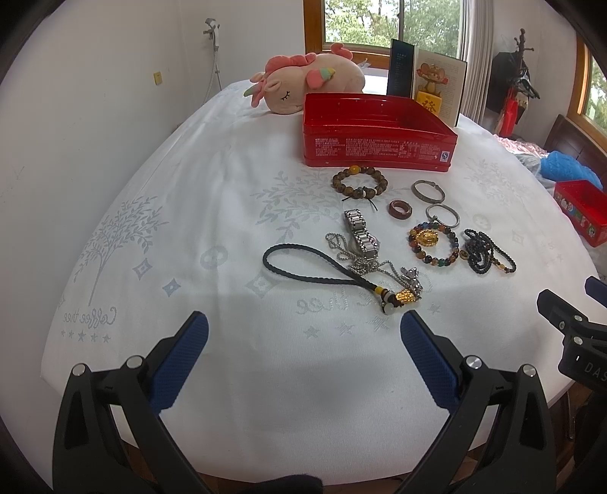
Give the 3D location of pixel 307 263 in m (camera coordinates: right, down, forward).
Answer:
(0.002, 0.013, 0.229)

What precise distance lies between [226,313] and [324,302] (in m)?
0.090

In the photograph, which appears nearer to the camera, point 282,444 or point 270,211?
point 282,444

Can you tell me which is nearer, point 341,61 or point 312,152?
point 312,152

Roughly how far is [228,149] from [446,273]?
425 mm

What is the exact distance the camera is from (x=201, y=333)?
97mm

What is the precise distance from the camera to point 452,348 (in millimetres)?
70

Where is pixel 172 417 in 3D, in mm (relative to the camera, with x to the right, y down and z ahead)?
(-111, 141, 135)

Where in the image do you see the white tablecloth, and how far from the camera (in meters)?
[190, 247], 0.254 meters

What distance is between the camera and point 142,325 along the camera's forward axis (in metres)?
0.191

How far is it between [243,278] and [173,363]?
153 mm

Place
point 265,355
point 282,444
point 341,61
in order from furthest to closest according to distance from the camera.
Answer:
point 341,61 → point 265,355 → point 282,444

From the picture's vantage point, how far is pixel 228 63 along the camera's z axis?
1311 mm

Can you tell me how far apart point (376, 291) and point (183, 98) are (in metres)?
1.906

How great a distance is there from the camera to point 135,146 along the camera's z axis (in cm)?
98.1

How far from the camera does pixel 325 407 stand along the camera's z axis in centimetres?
14.5

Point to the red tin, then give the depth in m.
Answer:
(376, 131), 0.289 m

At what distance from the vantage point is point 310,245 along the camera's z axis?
0.243 meters

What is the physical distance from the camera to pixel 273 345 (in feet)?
0.588
